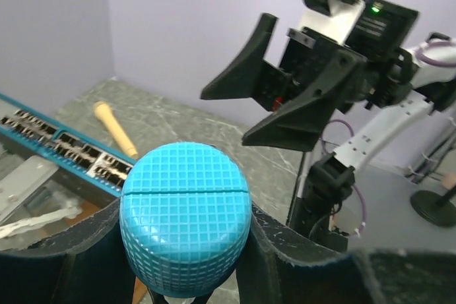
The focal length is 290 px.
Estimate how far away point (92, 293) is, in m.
0.072
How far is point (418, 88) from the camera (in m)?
0.525
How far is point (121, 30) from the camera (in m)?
0.913
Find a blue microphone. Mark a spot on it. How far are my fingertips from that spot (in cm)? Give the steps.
Where the fingertips would meet: pixel (189, 193), depth ~ 14.9 cm
Blue microphone: pixel (185, 198), depth ~ 8.8 cm
Ahead = object depth - fingertip depth = 8.8 - 14.9 = -6.1 cm
Right of the fingertips ~ 0.1 cm
Down from the fingertips ~ -0.6 cm
Straight-line distance = sqrt(ahead**2 + right**2 + down**2) = sqrt((-6.1)**2 + 0.1**2 + (-0.6)**2) = 6.1 cm
